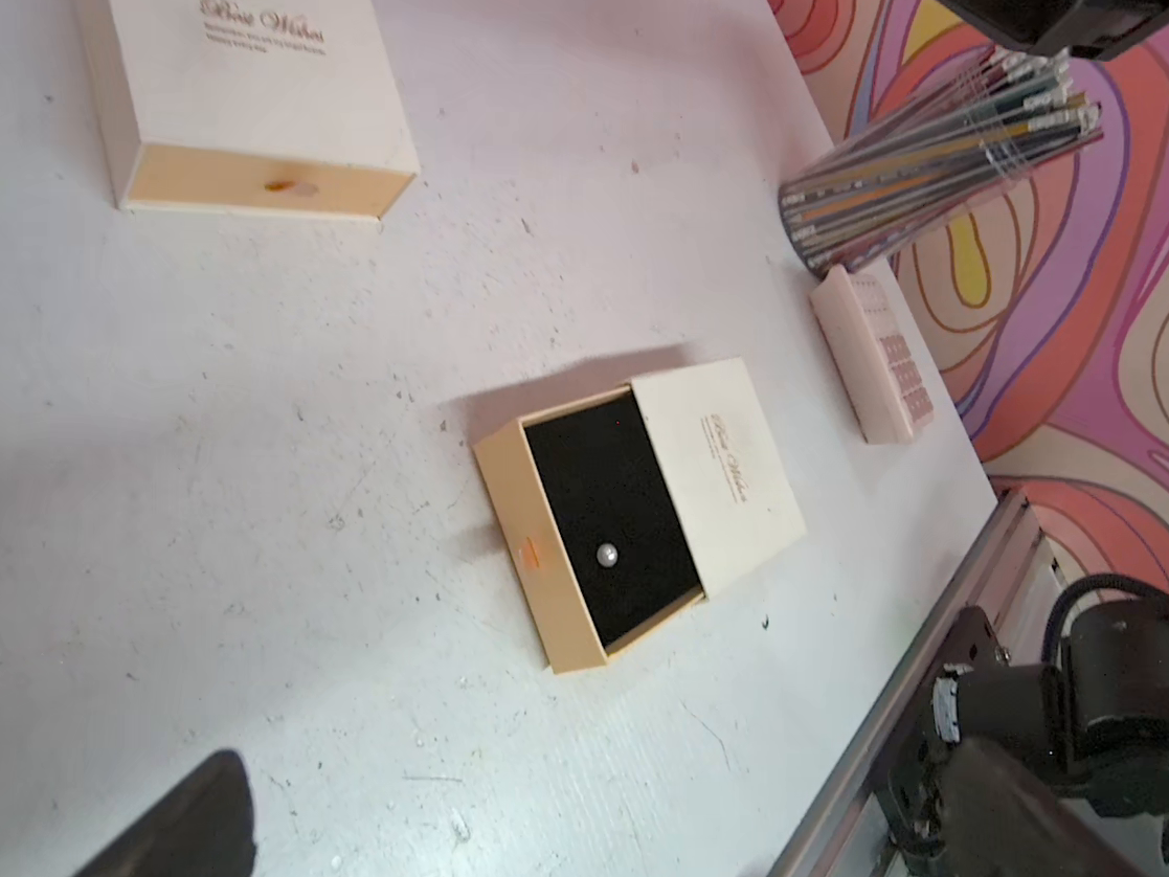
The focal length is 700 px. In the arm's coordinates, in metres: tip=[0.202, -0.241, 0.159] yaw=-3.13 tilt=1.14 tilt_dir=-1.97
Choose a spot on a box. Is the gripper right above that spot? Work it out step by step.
Box: pixel (233, 45)
Going straight down, the gripper lands at: (242, 806)
Offset right in the picture ≈ -0.062 m
Offset up in the picture ≈ 0.200 m
Picture right, in the arm's axes = (cos(yaw), sin(yaw)) = (cos(-3.13), sin(-3.13)) = (-1.000, -0.012)
Picture up, in the arm's axes = (-sin(yaw), cos(yaw)) = (0.012, -1.000)
Move = offset right × picture right + offset up × picture up = -0.062 × (-1.000, -0.012) + 0.200 × (0.012, -1.000) = (0.064, -0.199) m
Target = tip + move = (0.202, -0.241) + (0.064, -0.199) = (0.266, -0.440) m
Distance to move = √(0.064² + (-0.199)²) = 0.209 m
Lined up (within 0.02 m)? 0.209 ≥ 0.02, so no
